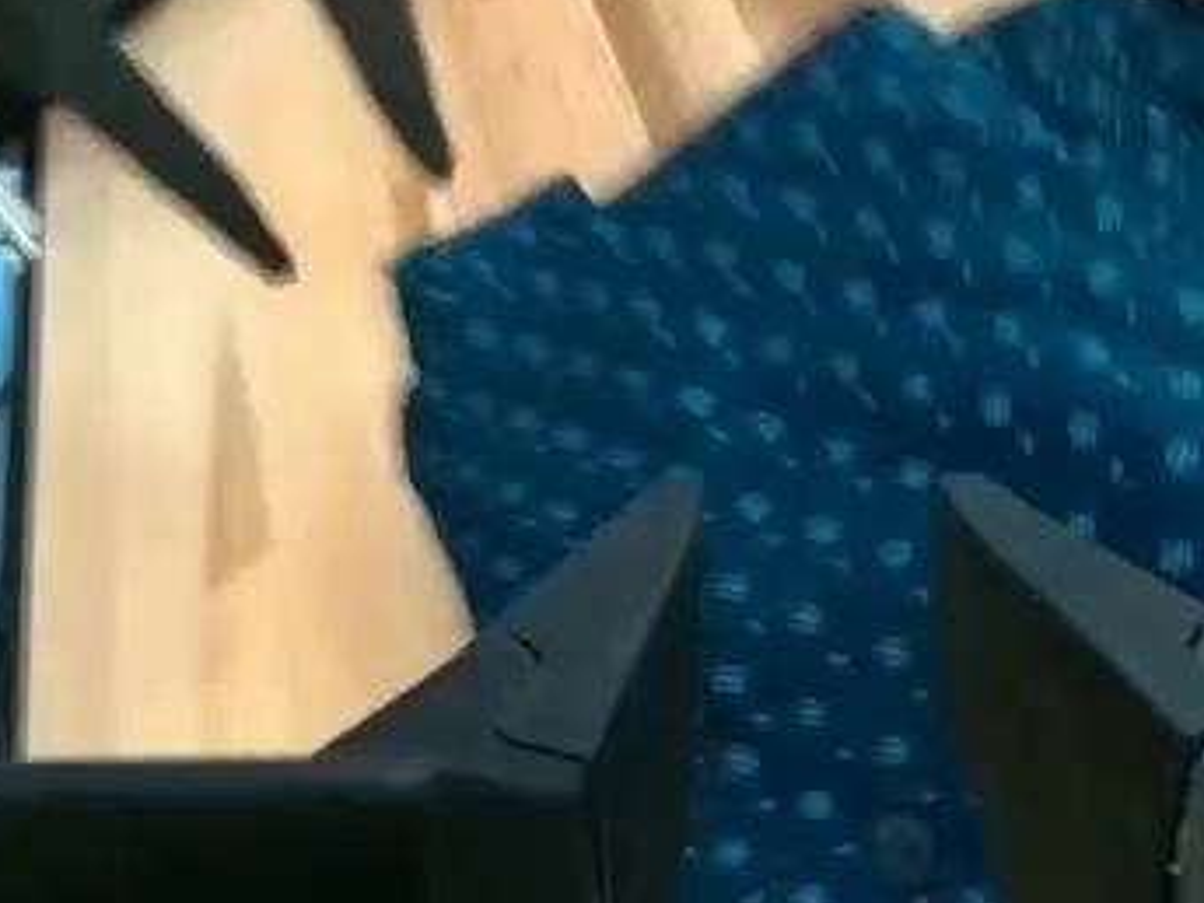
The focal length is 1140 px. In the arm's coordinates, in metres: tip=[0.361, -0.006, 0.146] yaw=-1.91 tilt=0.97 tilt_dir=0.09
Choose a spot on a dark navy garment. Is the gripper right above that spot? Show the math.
Dark navy garment: at (1072, 257)
Spot straight below the gripper: (1165, 736)
Gap right in the image: about 0.000 m
Gap up in the image: about 0.101 m
Image right, in the arm's axes = (cos(yaw), sin(yaw)) = (cos(-1.91), sin(-1.91)) = (-0.333, -0.943)
Image up, in the arm's axes = (-sin(yaw), cos(yaw)) = (0.943, -0.333)
Move = gap right * image right + gap up * image up = 0.000 * (-0.333, -0.943) + 0.101 * (0.943, -0.333) = (0.095, -0.034) m
Target = tip + move = (0.361, -0.006) + (0.095, -0.034) = (0.456, -0.040) m
Distance to move = sqrt(0.095^2 + (-0.034)^2) = 0.101 m
Lined up (within 0.02 m)? 0.101 >= 0.02, so no
